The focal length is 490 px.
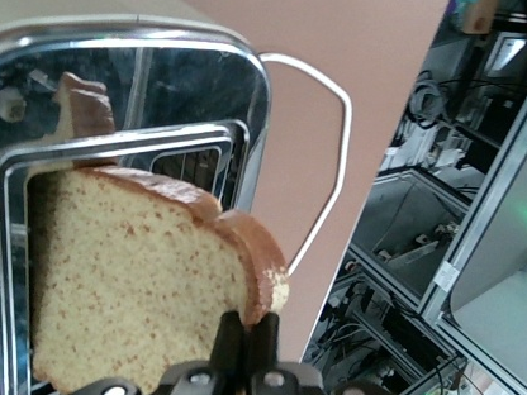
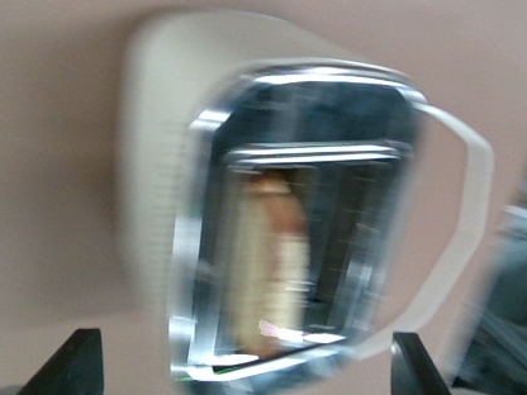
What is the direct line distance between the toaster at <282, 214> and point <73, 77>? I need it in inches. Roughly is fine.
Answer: 8 in.
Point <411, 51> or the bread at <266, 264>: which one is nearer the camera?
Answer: The bread at <266, 264>.
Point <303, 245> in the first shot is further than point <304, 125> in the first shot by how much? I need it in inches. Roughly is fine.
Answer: 6 in.
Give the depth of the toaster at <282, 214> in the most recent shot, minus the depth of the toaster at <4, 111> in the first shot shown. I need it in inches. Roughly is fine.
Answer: 4 in.
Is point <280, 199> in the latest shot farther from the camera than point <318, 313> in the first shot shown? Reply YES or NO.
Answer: NO.
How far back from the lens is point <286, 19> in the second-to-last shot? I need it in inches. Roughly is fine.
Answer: 18 in.
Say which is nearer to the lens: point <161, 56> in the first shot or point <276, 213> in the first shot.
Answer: Point <161, 56> in the first shot.
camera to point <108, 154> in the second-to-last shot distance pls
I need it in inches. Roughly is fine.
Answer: 8 in.
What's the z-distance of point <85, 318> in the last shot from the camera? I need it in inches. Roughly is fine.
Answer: 19 in.
